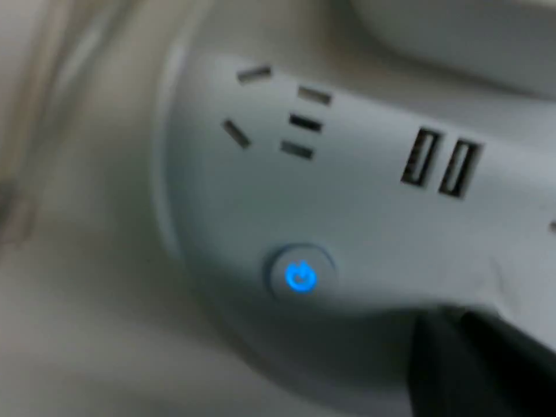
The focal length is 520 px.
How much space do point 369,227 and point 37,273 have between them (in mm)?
99

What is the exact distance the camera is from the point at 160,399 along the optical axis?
0.163 meters

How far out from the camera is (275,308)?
142mm

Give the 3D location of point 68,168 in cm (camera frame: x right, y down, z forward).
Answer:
(-6.0, -1.2, 14.8)

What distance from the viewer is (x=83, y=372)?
0.164 m

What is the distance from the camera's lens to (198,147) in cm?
13.6

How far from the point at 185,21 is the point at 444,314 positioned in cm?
10.1

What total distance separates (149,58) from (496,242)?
0.101m

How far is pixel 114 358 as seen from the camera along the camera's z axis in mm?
162

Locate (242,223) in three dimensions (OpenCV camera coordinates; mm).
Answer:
(-9, 4, 138)

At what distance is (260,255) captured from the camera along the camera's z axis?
140 mm

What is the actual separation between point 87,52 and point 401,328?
111 millimetres

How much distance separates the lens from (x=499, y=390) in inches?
3.54

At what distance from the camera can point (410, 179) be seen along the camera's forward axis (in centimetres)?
13.5

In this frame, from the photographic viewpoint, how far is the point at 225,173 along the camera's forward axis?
136mm

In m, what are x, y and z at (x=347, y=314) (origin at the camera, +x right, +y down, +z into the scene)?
(0.018, 0.028, 0.140)

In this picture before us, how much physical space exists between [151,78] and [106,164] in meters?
0.028

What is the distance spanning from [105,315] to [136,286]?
15 millimetres
